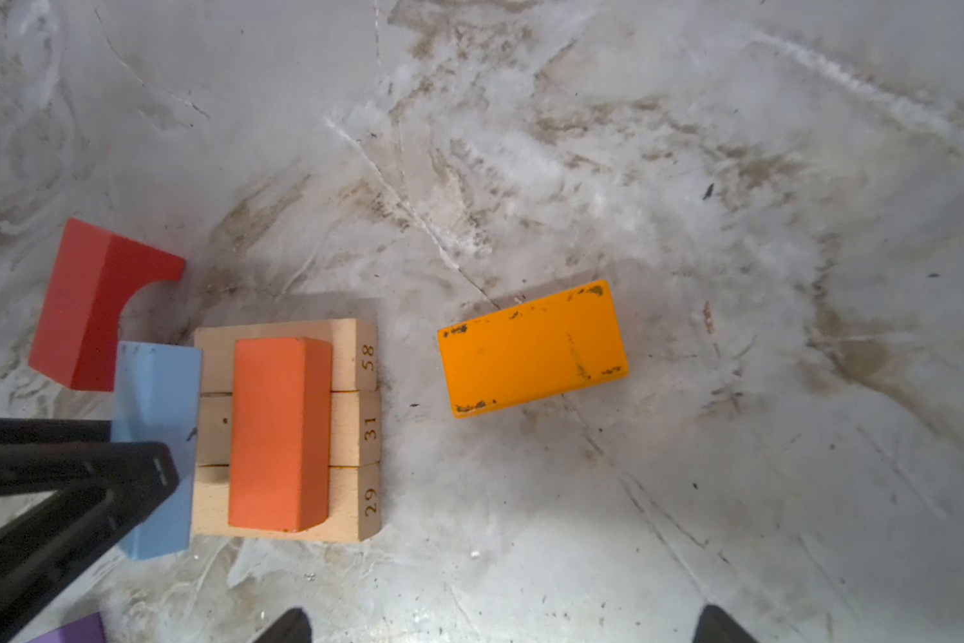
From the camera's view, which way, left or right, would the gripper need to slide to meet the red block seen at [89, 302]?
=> Left
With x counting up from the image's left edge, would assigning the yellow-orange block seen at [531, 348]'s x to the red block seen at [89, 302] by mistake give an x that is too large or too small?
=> Too large
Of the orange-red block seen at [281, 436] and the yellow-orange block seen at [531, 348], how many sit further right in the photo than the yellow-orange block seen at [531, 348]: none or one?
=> None
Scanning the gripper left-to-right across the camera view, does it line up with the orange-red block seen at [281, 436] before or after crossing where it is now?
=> Before
